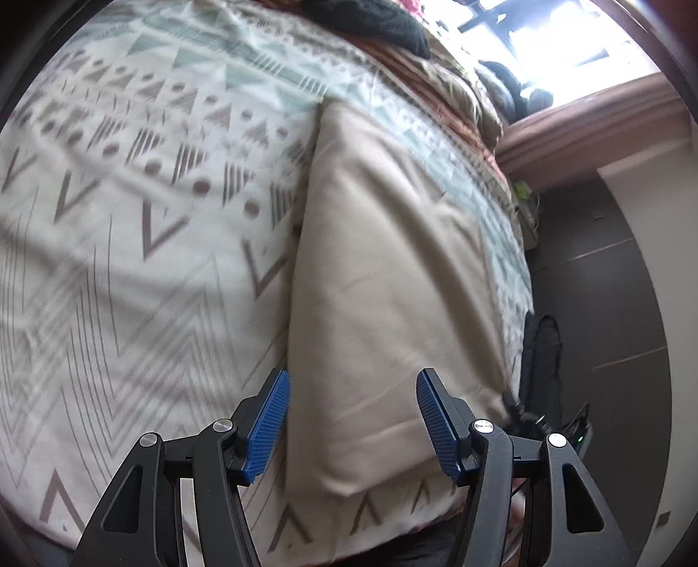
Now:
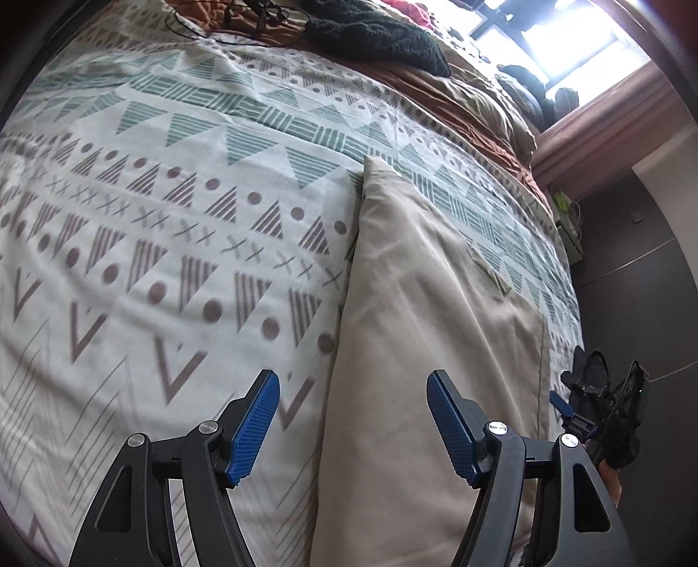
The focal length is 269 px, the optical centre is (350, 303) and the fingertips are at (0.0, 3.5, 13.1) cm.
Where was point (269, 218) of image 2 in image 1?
[258, 130]
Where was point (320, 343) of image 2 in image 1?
[294, 230]
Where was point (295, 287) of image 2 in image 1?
[276, 183]
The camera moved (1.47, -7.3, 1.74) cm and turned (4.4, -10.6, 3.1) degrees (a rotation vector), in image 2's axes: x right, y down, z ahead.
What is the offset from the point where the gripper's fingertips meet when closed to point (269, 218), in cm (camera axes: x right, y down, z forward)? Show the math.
In image 1: (258, 130)
Lens distortion: too large to triangulate
Depth ~ 22.6 cm
Right of the camera ~ -7.2 cm
Down from the camera ~ -7.7 cm
From the fingertips = (right, down, depth) - fingertips = (-7.2, -7.7, 22.6) - (0.0, 3.5, 13.1) = (-7.2, -11.2, 9.5) cm
Between the fingers? no
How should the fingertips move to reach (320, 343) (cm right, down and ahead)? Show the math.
In image 1: (294, 230)
Lens distortion: small
With the camera's turn undone = (294, 230) rotated by (-4.4, 10.6, -3.1) degrees = (342, 255)
Parallax in y = 255 - 343 = -88 px
Pixels from centre = 255 - 303 = -48 px
Depth = (focal length * move down - pixels from centre * move ahead) / parallax = (269 * (-7.3) - (-48) * 1.74) / (-88) = (-1963.7 - (-83.52)) / (-88) = -1880.18 / (-88) = 21.4 cm
Right of the camera = (x - centre x) * depth / focal length = (320 - 350) * 21.4 / 269 = -2.4 cm
Down from the camera = (y - centre y) * depth / focal length = (343 - 303) * 21.4 / 269 = 3.2 cm
From the fingertips = (right, down, depth) - fingertips = (-2.4, 3.2, 21.4) - (0.0, 3.5, 13.1) = (-2.4, -0.3, 8.3) cm
Between the fingers? no
